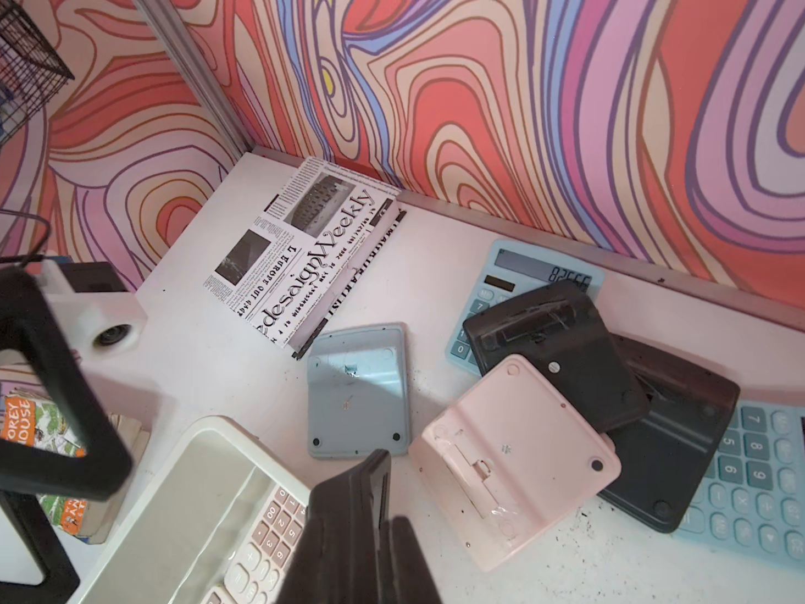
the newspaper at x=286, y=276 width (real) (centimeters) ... 25.1
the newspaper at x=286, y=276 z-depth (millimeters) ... 495
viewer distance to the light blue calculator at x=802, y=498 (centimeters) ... 28.5
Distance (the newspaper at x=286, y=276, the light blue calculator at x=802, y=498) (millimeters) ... 527
